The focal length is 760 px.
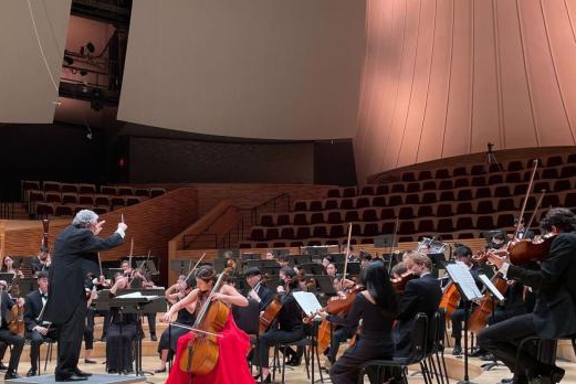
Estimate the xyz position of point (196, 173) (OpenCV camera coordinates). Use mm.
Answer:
(-2552, -508, 21097)

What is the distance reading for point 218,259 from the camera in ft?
36.8

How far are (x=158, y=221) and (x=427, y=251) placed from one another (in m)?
9.60

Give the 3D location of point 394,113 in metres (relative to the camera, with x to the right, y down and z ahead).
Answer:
(2.67, -1.99, 19.56)

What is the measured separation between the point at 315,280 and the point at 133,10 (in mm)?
10669

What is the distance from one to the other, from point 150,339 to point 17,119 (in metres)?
8.13

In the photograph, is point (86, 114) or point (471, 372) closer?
point (471, 372)

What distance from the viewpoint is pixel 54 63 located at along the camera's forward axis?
16.7 meters

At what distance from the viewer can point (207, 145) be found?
2119 cm

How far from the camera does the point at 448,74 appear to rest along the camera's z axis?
18.5 m

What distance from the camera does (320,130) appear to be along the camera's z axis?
20.2 meters

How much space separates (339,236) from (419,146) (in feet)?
15.5

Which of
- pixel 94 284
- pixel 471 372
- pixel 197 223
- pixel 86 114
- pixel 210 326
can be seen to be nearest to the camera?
pixel 210 326

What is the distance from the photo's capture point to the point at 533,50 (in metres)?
17.7

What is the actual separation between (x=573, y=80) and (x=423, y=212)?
514 centimetres

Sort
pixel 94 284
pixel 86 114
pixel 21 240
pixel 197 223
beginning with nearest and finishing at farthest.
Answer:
pixel 94 284
pixel 21 240
pixel 197 223
pixel 86 114

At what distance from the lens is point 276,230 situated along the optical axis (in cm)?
1628

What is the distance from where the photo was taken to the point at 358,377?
558 centimetres

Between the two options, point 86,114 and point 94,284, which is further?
point 86,114

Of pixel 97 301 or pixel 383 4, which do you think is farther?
pixel 383 4

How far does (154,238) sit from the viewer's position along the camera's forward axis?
17.3 m

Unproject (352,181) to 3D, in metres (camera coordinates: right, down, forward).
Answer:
(1.89, -0.31, 22.82)

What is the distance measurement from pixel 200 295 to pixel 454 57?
13.4 metres
